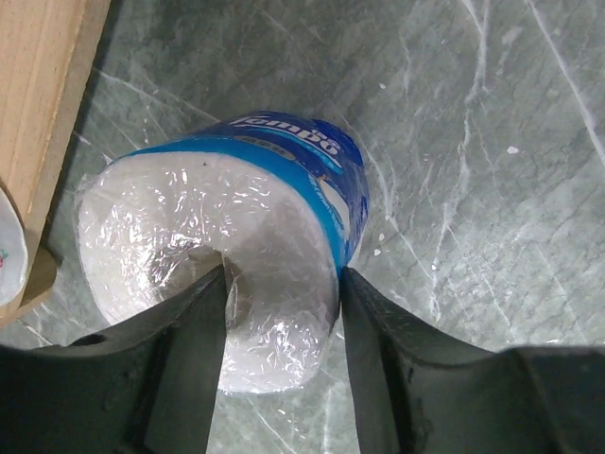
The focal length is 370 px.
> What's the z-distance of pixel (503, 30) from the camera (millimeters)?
Approximately 172 millimeters
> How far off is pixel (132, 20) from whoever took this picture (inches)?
Approximately 8.5 inches
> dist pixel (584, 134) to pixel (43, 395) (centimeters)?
Approximately 22.7 centimeters
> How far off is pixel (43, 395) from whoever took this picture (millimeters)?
Approximately 34 millimeters
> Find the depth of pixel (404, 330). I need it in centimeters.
Approximately 8.0 centimeters
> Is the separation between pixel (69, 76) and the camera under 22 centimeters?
Yes
